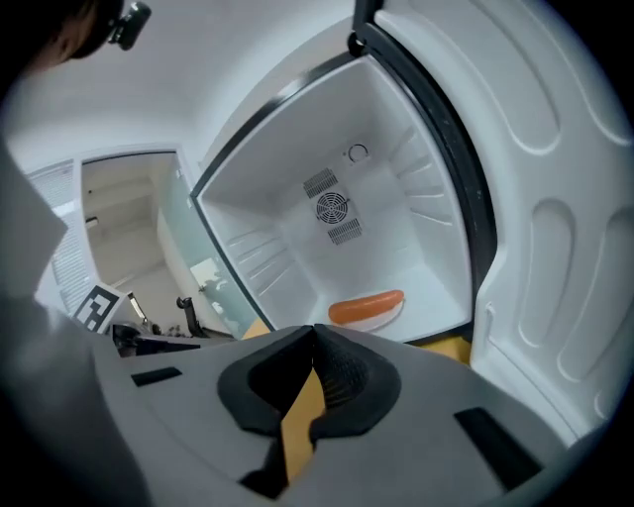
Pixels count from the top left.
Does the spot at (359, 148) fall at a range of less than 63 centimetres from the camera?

yes

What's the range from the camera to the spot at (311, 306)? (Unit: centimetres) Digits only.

43.2

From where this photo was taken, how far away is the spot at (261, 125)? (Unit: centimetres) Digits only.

16.3

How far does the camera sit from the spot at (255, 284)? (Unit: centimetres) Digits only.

29.5

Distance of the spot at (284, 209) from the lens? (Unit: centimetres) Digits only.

41.4

